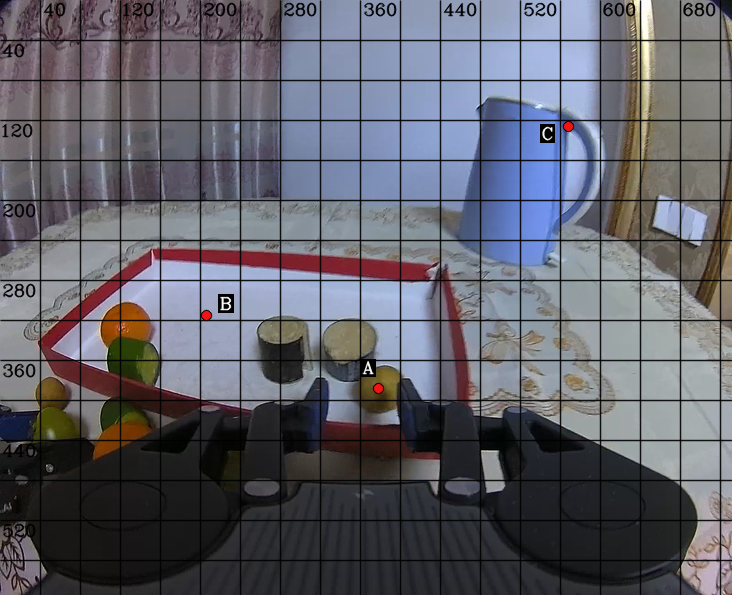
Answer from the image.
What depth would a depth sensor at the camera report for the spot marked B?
Its depth is about 28.5 cm.
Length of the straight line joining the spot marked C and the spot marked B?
That's roughly 48.6 cm.
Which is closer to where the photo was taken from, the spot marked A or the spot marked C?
It's the spot marked A.
